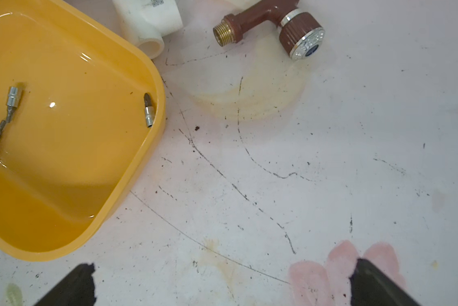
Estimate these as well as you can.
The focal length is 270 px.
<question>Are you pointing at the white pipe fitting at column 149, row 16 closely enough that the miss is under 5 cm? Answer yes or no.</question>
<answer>no</answer>
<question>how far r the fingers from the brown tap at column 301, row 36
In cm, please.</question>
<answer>approximately 21.2 cm</answer>
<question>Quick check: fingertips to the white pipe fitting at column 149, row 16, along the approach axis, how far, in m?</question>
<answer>approximately 0.207 m</answer>
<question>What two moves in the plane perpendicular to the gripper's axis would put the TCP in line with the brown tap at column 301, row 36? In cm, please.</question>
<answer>7.2 cm right and 3.9 cm up</answer>
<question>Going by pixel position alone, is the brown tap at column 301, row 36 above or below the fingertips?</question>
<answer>above</answer>
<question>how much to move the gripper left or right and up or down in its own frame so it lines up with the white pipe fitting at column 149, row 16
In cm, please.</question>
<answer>6.9 cm left and 5.4 cm up</answer>
